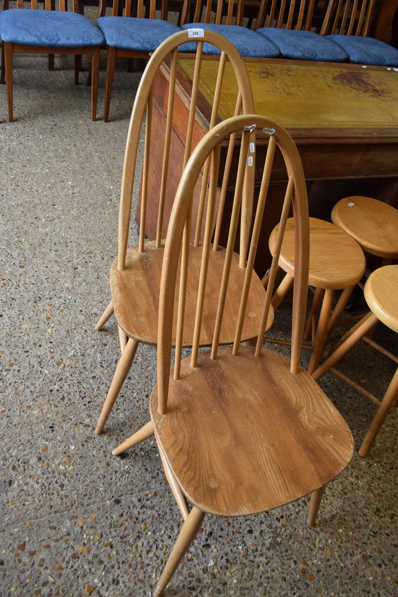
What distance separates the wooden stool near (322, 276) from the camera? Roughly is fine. Maybe 6 feet.
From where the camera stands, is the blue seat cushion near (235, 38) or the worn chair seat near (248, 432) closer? the worn chair seat
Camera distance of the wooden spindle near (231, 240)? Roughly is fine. Close to 5 feet.
